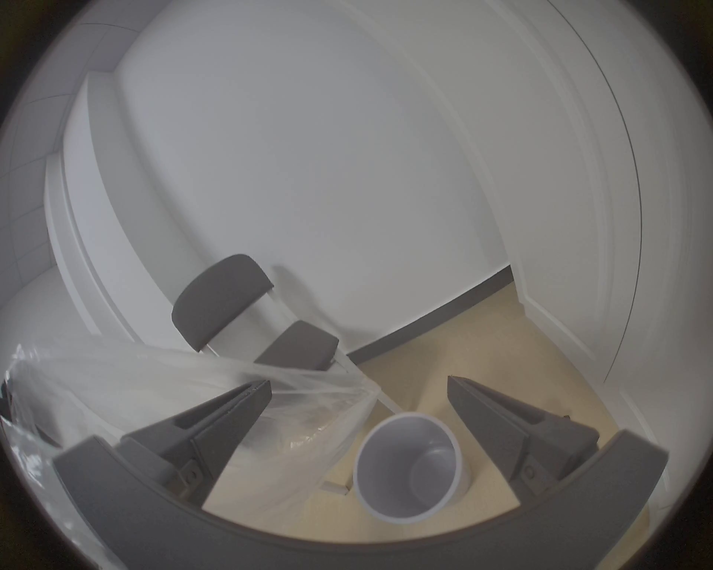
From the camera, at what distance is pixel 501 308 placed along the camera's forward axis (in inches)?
26.73

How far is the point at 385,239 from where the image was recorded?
0.705m

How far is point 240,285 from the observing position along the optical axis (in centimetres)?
63.0

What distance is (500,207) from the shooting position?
392 millimetres

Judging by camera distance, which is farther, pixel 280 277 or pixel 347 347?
pixel 347 347

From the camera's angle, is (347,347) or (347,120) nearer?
(347,120)

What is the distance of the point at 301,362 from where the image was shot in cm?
42.5

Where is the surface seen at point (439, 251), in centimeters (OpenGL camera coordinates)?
(32.2, 13.5, -71.0)

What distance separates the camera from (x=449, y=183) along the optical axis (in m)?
0.604

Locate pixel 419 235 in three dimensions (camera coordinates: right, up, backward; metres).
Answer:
(0.233, 0.187, -0.692)

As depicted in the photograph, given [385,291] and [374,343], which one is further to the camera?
[374,343]

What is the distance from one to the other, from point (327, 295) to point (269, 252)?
0.995 ft

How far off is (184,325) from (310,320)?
51.8cm

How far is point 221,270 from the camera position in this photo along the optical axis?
0.604 m

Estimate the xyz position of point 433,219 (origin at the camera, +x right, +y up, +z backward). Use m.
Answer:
(0.285, 0.244, -0.663)

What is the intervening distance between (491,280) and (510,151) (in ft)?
2.054

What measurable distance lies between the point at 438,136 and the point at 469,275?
0.554m

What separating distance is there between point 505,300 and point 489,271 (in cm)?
14.3

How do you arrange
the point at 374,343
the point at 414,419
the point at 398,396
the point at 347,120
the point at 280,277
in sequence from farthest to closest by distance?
1. the point at 374,343
2. the point at 280,277
3. the point at 398,396
4. the point at 347,120
5. the point at 414,419

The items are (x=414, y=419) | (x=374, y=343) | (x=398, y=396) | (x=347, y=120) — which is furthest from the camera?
(x=374, y=343)

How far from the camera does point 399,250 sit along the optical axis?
718 millimetres

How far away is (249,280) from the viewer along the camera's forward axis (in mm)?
646

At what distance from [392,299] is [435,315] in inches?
8.68
